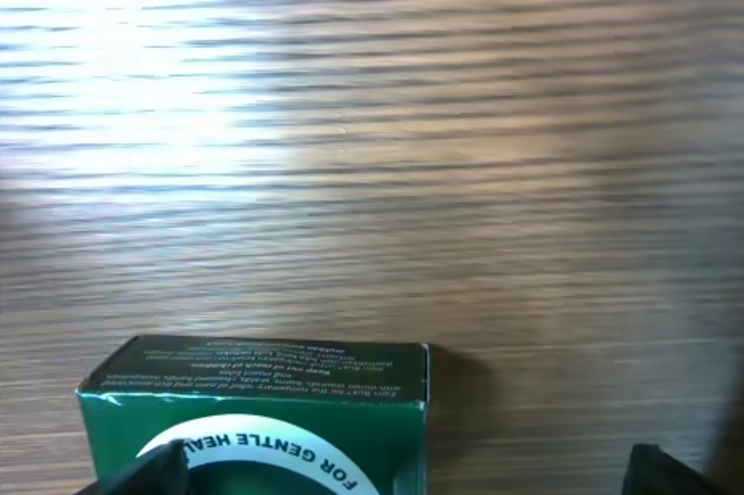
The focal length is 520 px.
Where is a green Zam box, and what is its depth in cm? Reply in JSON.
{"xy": [293, 414], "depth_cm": 9.3}
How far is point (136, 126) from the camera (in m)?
0.100
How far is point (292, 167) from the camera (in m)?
0.102
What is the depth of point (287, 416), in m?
0.093
